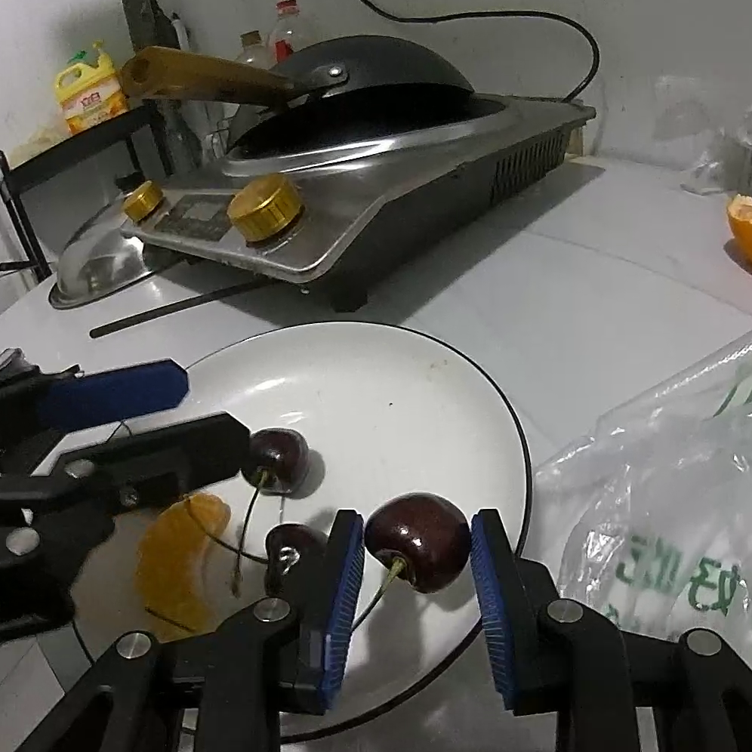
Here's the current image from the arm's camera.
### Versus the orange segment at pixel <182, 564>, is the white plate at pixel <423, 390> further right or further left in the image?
right

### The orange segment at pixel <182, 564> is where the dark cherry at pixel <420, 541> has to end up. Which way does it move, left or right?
left

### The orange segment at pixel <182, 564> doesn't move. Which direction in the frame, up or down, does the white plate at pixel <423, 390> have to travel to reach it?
down

